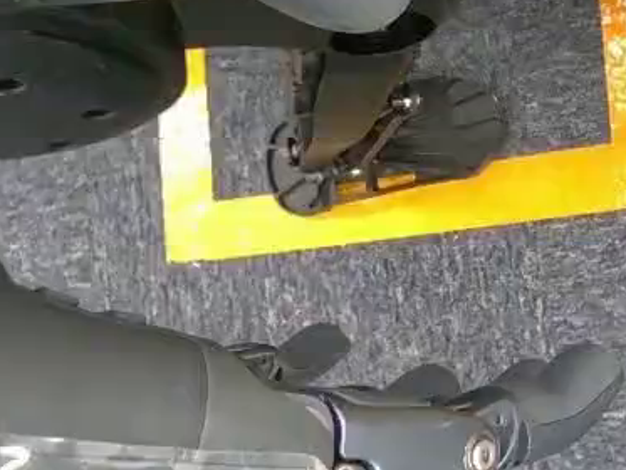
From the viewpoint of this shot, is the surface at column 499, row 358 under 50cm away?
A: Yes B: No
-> B: No
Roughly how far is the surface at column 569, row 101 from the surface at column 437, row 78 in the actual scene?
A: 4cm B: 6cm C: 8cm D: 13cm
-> D: 13cm
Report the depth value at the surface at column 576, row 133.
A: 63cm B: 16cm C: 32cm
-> A: 63cm
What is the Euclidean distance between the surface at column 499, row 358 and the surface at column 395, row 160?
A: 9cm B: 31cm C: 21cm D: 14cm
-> C: 21cm
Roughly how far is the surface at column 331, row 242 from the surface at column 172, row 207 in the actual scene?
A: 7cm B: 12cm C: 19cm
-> C: 19cm
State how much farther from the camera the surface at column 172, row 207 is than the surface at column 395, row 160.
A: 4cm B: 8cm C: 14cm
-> C: 14cm
